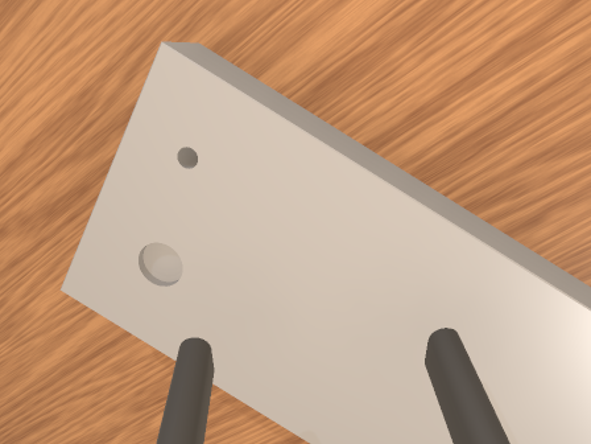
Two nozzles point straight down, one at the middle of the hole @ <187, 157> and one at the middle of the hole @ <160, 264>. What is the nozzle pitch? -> approximately 44 mm
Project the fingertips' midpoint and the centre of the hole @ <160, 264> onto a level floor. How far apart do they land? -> approximately 66 mm
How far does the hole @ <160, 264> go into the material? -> approximately 4 mm
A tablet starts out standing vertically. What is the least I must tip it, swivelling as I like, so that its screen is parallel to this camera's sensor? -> approximately 67°
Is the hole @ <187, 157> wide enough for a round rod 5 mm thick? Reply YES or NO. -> YES
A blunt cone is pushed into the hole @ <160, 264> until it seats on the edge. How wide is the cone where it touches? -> approximately 18 mm
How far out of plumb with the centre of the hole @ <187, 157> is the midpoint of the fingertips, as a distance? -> approximately 74 mm
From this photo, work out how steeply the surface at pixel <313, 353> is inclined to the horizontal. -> approximately 0°
